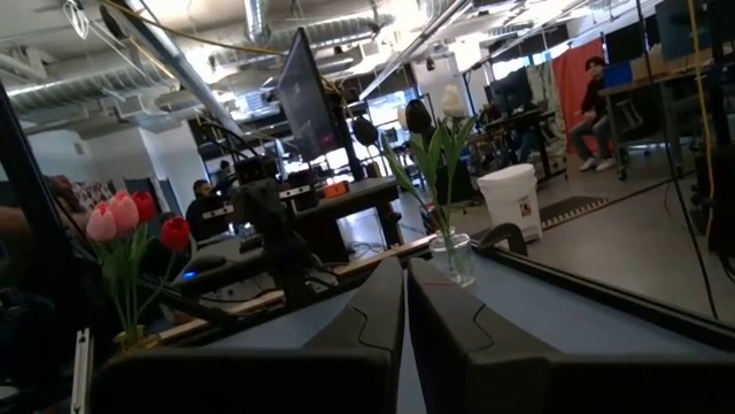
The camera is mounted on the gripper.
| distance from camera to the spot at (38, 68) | 3.73 m. |
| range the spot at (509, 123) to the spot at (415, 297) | 4.99 m. |
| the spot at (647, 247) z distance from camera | 2.36 m. |
